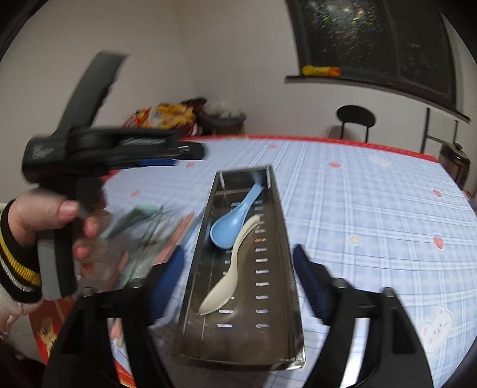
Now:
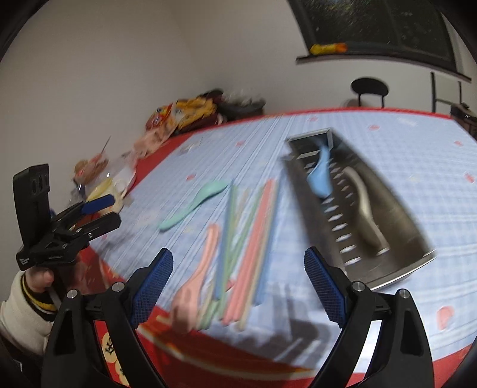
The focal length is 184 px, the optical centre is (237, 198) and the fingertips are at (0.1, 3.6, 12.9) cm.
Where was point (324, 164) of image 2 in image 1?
[244, 208]
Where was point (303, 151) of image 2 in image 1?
[236, 186]
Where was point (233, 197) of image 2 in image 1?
[155, 224]
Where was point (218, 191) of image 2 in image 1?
[148, 215]
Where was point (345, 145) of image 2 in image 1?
[275, 189]
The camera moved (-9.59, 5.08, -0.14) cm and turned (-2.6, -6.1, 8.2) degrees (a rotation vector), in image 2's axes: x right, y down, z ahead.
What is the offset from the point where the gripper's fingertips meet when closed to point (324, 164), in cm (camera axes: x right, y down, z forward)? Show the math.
In image 1: (244, 208)
Lens distortion: too large to triangulate
Estimated depth ≈ 26.1 cm
Right of the camera ≈ 13.7 cm
Down from the camera ≈ -5.3 cm
From the fingertips = (right, down, depth) − fingertips = (13.7, -5.3, 26.1) − (0.1, 3.6, 12.9) = (13.6, -8.9, 13.2) cm
Between the fingers? no
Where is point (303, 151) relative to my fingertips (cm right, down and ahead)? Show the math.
In image 1: (236, 186)
Lens distortion: too large to triangulate
Estimated depth ≈ 32.2 cm
Right of the camera ≈ 12.5 cm
Down from the camera ≈ -8.9 cm
From the fingertips = (right, down, depth) − fingertips = (12.5, -8.9, 32.2) − (0.1, 3.6, 12.9) = (12.4, -12.5, 19.3) cm
Between the fingers? no
